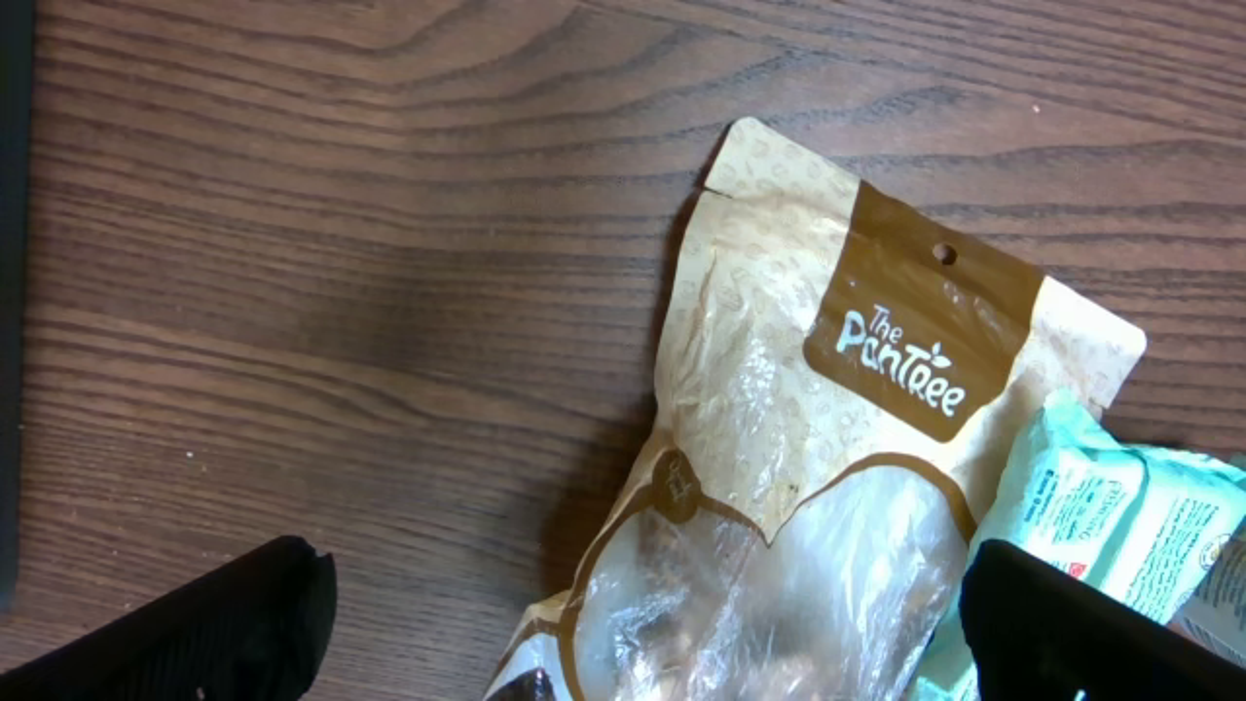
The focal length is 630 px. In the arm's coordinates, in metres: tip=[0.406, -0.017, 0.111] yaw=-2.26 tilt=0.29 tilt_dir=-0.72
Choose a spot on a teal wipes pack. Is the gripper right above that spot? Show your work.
Teal wipes pack: pixel (1126, 513)
Going straight down, the gripper lands at: (619, 395)
Error right in the image ≈ 0.148 m
Error up in the image ≈ -0.026 m
Image right, in the arm's axes = (cos(yaw), sin(yaw)) = (cos(-2.26), sin(-2.26)) = (-0.636, -0.772)
Image up, in the arm's axes = (-sin(yaw), cos(yaw)) = (0.772, -0.636)
Move = error right × image right + error up × image up = 0.148 × (-0.636, -0.772) + (-0.026) × (0.772, -0.636) = (-0.114, -0.098) m
New position = tip + move = (0.406, -0.017) + (-0.114, -0.098) = (0.292, -0.115) m
Distance to move = √((-0.114)² + (-0.098)²) = 0.150 m
Lined up (within 0.02 m)? 0.150 ≥ 0.02, so no
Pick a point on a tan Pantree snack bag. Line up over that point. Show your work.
Tan Pantree snack bag: pixel (871, 343)
Going straight down, the gripper lands at: (619, 395)
Error right in the image ≈ 0.072 m
Error up in the image ≈ 0.022 m
Image right, in the arm's axes = (cos(yaw), sin(yaw)) = (cos(-2.26), sin(-2.26)) = (-0.636, -0.772)
Image up, in the arm's axes = (-sin(yaw), cos(yaw)) = (0.772, -0.636)
Move = error right × image right + error up × image up = 0.072 × (-0.636, -0.772) + 0.022 × (0.772, -0.636) = (-0.029, -0.070) m
New position = tip + move = (0.406, -0.017) + (-0.029, -0.070) = (0.377, -0.087) m
Distance to move = √((-0.029)² + (-0.070)²) = 0.076 m
Lined up before moving (within 0.02 m)? 0.076 ≥ 0.02, so no
